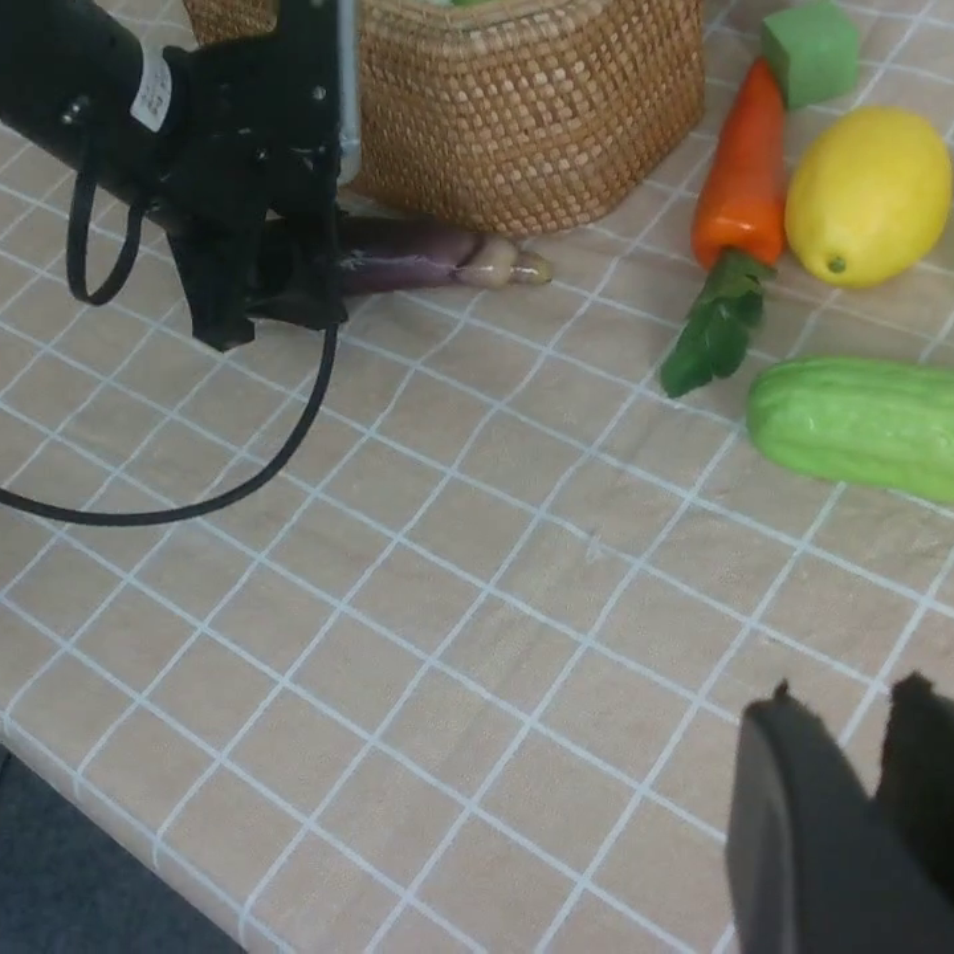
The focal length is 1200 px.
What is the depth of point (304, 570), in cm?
52.3
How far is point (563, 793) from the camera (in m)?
0.441
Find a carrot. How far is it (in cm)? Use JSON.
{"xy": [742, 196], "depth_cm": 53.9}
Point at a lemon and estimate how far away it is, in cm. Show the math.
Location: (872, 176)
Endpoints: (814, 142), (925, 253)
Size in the image = sqrt((925 - 814)^2 + (253 - 142)^2) = 157 px
Physical size ≈ 6.7 cm
Distance from the camera = focal length * physical size / size in the image = 1200 * 6.7 / 157 = 51.2 cm
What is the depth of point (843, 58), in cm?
60.3
